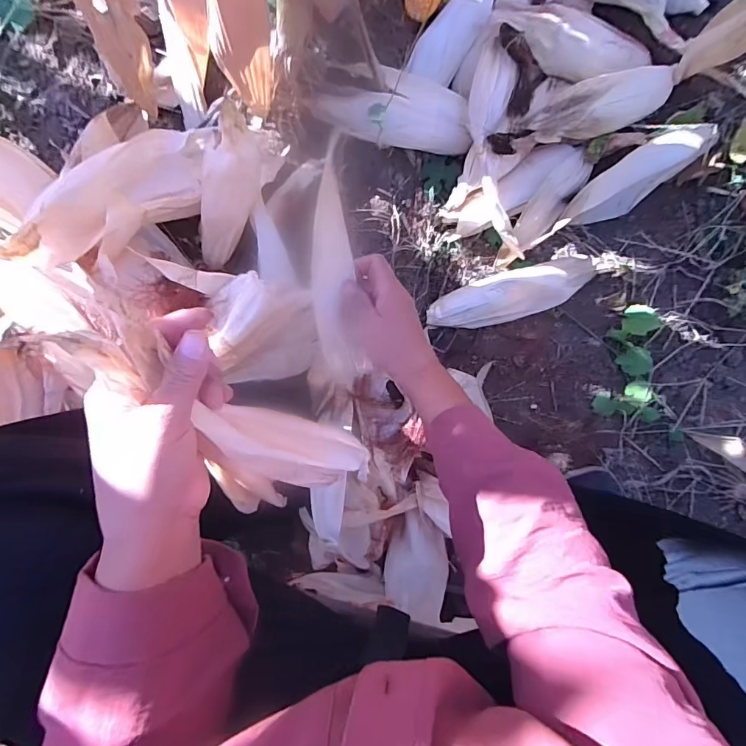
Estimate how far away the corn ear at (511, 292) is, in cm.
64.3
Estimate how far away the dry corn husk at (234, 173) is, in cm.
51.2
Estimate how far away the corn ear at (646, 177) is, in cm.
59.9
